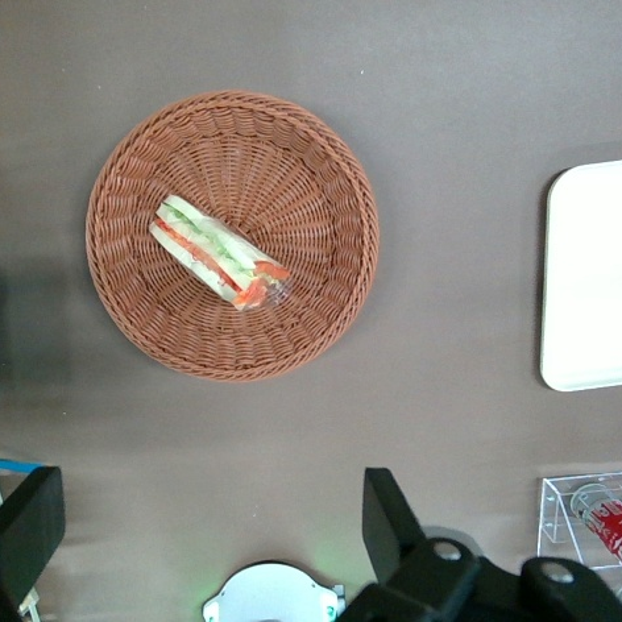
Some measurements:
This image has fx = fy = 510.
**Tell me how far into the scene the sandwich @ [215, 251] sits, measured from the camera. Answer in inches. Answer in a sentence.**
Measured from the camera, the sandwich @ [215, 251] is 18.5 in away.

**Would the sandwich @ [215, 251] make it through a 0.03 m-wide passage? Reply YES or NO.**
NO.

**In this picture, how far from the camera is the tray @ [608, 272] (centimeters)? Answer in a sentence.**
In camera coordinates, the tray @ [608, 272] has a depth of 57.9 cm.

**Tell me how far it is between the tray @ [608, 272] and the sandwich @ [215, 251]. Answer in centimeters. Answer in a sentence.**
distance from the tray @ [608, 272] to the sandwich @ [215, 251] is roughly 45.3 cm

